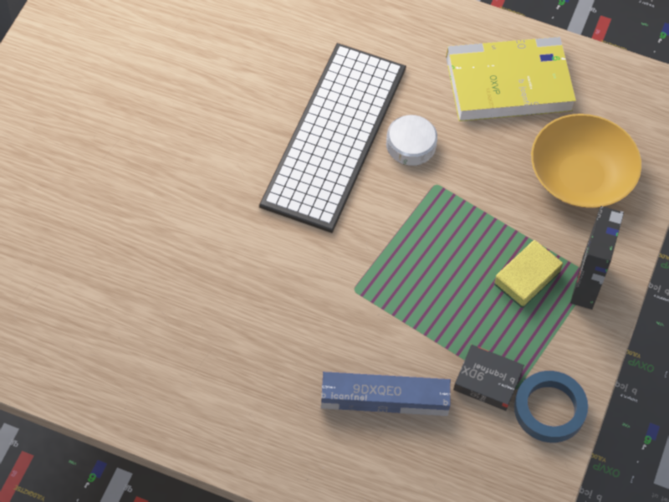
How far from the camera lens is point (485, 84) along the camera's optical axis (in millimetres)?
2694

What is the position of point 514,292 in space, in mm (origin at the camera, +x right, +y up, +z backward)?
(287, -66, -2502)

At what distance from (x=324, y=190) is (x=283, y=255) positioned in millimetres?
133

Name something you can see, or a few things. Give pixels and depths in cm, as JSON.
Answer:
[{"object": "box", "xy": [488, 377], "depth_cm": 242.9}, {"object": "bowl", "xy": [585, 161], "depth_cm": 265.8}]

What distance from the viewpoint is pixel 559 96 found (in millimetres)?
2687

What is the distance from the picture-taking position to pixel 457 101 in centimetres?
270.4

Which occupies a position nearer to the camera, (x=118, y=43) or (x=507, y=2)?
(x=118, y=43)

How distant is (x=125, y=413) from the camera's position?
240.8 cm

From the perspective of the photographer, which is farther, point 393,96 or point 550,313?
point 393,96

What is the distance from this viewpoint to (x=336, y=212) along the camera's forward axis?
2580 mm

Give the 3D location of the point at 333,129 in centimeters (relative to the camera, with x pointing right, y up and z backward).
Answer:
(-0.2, 20.6, -265.7)

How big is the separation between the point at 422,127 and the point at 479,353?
1.386 feet

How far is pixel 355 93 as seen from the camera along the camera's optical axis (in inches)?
106.08

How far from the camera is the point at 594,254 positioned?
2.386 m

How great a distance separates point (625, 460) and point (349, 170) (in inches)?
40.53

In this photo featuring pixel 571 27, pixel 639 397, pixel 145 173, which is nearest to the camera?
pixel 145 173

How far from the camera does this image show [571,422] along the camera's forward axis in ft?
7.872

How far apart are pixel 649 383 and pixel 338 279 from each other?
106.9 cm
